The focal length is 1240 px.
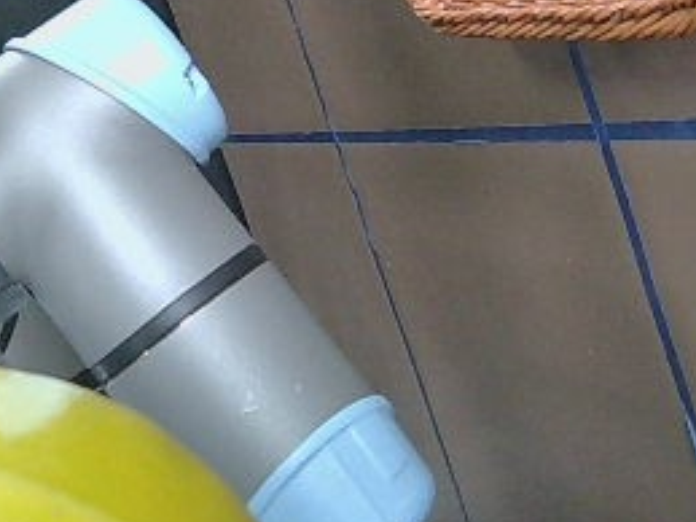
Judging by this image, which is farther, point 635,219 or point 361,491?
point 635,219

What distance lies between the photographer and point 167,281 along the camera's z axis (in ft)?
1.344

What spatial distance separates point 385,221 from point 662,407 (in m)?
0.336

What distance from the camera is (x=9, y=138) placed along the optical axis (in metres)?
0.406

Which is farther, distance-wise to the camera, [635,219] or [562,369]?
[562,369]

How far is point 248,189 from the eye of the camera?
134.6 cm

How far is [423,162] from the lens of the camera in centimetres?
87.8

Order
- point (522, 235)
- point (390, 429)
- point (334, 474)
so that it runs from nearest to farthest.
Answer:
point (334, 474) < point (390, 429) < point (522, 235)

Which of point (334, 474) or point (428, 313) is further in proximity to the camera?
point (428, 313)

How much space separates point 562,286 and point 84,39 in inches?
16.20

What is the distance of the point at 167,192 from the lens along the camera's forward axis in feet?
1.375

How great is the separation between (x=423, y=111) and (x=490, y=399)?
22.8cm

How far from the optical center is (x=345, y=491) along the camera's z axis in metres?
0.421

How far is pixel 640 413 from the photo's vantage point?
2.407 ft

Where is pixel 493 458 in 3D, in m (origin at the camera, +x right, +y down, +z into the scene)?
(0.108, 0.149, 0.983)

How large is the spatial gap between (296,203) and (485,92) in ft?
1.562

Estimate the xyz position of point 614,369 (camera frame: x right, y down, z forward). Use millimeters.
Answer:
(150, 61, 743)

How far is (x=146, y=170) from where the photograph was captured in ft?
1.368

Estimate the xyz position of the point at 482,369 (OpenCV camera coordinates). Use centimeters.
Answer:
(9.6, 7.8, 93.3)

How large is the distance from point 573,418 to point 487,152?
0.587 feet

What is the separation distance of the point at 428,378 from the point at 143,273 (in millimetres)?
658

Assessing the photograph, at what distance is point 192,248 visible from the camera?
16.39 inches

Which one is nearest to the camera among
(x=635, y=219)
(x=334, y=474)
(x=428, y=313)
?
(x=334, y=474)
